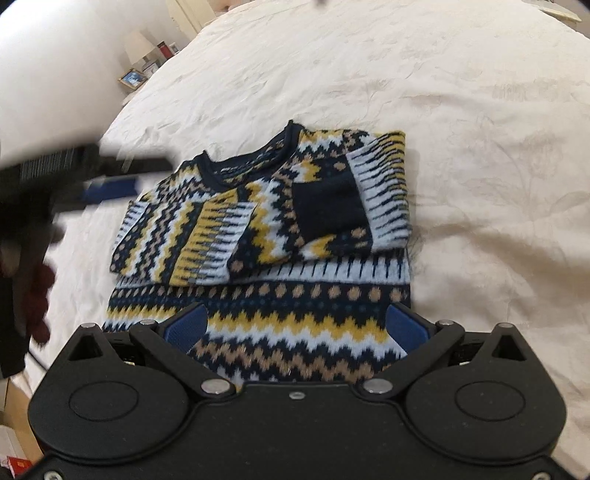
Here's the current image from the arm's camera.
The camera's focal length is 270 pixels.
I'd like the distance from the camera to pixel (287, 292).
Roughly 235 millimeters.

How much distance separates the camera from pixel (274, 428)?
Roughly 44 millimeters.

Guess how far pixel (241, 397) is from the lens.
Roughly 53 millimeters.

